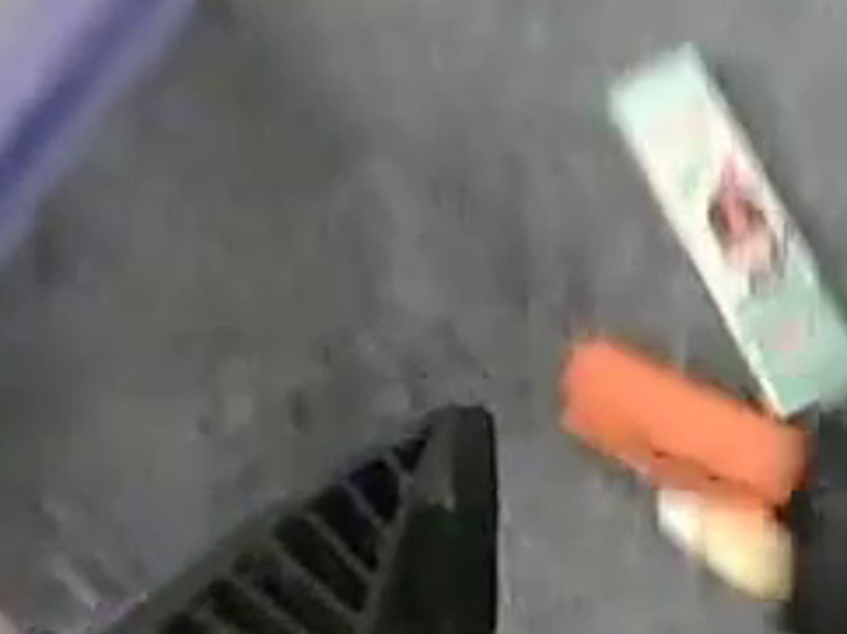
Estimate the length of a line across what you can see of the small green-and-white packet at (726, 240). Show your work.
Real size ≈ 1.7 cm
Opposite edges: (690, 261), (785, 208)
Size in the image = √((785 - 690)² + (261 - 208)²) = 109 px
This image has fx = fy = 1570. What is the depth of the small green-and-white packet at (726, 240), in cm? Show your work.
Distance = focal length × real size / size in the image = 1570 × 1.7 / 109 = 24.5 cm
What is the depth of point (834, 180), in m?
0.268
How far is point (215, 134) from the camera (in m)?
0.258
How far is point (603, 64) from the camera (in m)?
0.269
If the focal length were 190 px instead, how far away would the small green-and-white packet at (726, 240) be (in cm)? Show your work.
Distance = focal length × real size / size in the image = 190 × 1.7 / 109 = 3.0 cm
